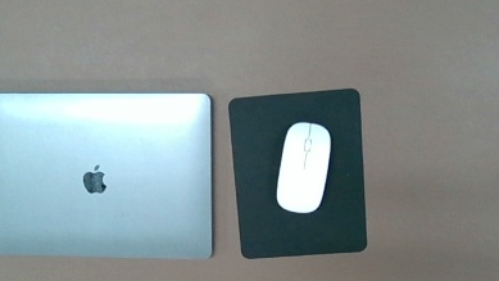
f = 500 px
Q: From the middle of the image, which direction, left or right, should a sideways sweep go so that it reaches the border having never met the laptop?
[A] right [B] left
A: A
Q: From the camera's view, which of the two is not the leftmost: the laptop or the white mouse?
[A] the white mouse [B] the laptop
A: A
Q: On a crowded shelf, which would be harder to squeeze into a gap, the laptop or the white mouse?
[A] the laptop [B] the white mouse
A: A
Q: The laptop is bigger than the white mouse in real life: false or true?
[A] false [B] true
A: B
